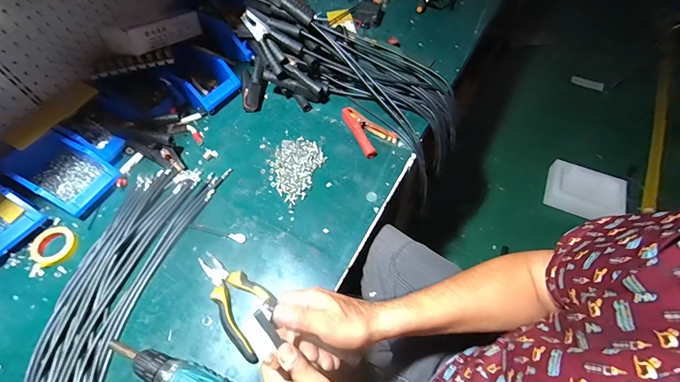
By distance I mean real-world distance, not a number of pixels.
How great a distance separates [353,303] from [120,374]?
407 mm

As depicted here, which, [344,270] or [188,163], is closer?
[344,270]

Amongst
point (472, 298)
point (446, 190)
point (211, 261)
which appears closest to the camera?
point (472, 298)

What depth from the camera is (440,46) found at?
0.905m

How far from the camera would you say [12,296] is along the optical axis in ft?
1.849

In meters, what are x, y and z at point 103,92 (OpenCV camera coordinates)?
(-0.526, -0.220, 0.723)

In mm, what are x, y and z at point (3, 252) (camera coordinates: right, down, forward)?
(-600, 110, 577)

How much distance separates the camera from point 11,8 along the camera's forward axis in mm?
588

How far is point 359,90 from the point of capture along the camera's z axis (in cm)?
78.2

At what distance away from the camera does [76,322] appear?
53.4 cm

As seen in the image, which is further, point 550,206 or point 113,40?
point 550,206

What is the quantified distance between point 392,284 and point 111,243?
1.721 ft

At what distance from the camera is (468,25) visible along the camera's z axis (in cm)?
100.1

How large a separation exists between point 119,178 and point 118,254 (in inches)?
6.43

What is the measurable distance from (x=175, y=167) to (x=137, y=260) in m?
0.198

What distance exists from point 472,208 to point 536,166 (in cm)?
42.8

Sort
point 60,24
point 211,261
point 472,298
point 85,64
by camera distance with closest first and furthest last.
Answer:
point 472,298 → point 211,261 → point 60,24 → point 85,64

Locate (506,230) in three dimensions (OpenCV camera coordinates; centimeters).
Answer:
(70.6, 16.9, 137.5)

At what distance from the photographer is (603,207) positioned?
1.460 metres

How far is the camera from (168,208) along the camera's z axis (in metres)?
0.641

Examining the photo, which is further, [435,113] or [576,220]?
[576,220]

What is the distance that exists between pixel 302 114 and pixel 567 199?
1.350 m

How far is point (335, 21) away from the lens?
94.4 centimetres
